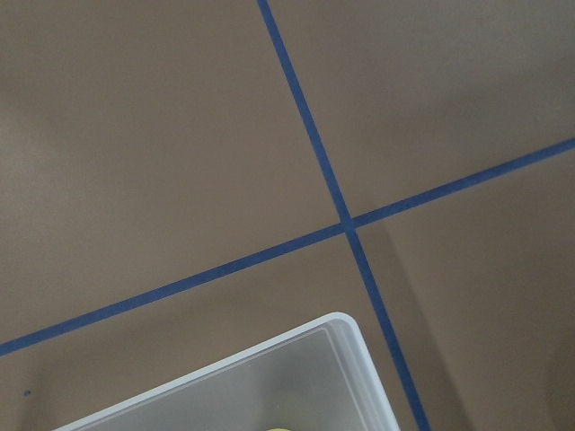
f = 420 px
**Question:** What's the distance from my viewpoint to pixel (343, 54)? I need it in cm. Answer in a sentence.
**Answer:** From where the picture was taken, pixel (343, 54) is about 41.6 cm away.

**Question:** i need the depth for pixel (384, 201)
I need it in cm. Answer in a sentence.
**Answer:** The camera is separated from pixel (384, 201) by 39.1 cm.

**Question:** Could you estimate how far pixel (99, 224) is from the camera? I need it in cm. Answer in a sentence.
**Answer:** Pixel (99, 224) sits 39.1 cm from the camera.

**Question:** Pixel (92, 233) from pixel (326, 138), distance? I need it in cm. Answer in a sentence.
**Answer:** Pixel (92, 233) and pixel (326, 138) are 23.8 cm apart.

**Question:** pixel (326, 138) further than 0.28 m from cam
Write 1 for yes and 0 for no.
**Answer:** 1

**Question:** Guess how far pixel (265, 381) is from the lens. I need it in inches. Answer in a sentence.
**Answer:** The z-distance from the camera to pixel (265, 381) is 14.4 in.

